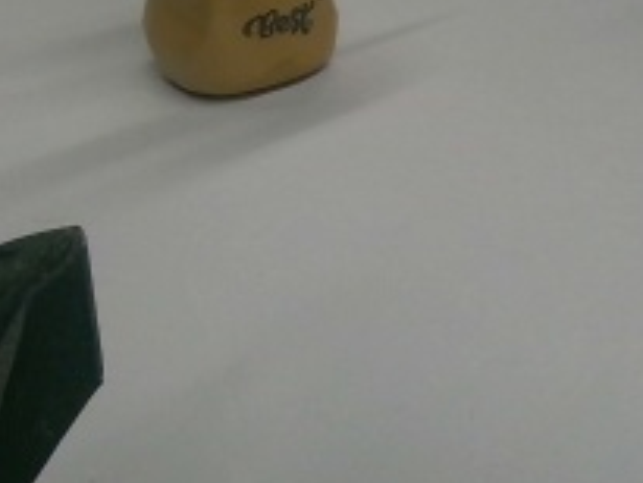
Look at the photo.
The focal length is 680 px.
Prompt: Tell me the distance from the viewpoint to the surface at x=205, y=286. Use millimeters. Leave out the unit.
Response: 210

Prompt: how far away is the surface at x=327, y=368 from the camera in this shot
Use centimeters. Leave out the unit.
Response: 18.8

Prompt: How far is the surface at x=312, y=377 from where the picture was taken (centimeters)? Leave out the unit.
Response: 18.6

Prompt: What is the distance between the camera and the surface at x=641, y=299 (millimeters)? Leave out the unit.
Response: 211

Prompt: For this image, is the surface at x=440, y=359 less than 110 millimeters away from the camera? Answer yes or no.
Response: no

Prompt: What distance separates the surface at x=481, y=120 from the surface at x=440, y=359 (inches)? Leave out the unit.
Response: 5.2

